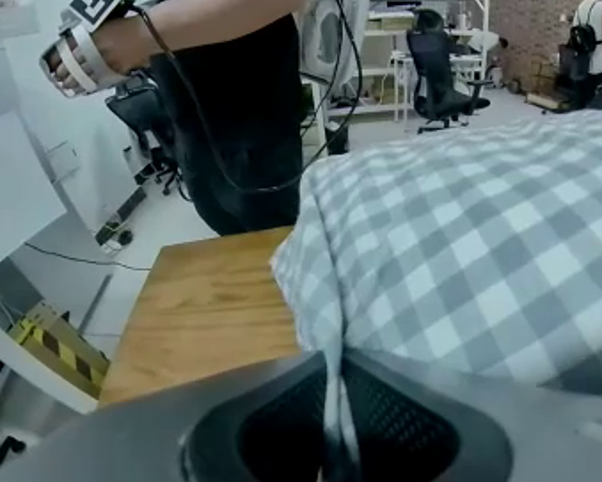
### Next: depth of the spot at (112, 244) minus depth of the spot at (441, 50). Reply in plain English.
Relative to the camera, the spot at (112, 244) is deeper than the spot at (441, 50) by 1.6 feet.

### distance camera the spot at (466, 16)
Reply in plain English.
Looking through the camera, the spot at (466, 16) is about 7.2 feet away.

### Depth reading at the spot at (428, 38)? Reply in plain English.
The distance from the camera to the spot at (428, 38) is 5.0 feet.

### The spot at (441, 50) is how far from the spot at (428, 38)? Reply in plain English.
Measured point to point, the spot at (428, 38) and the spot at (441, 50) are 0.5 feet apart.

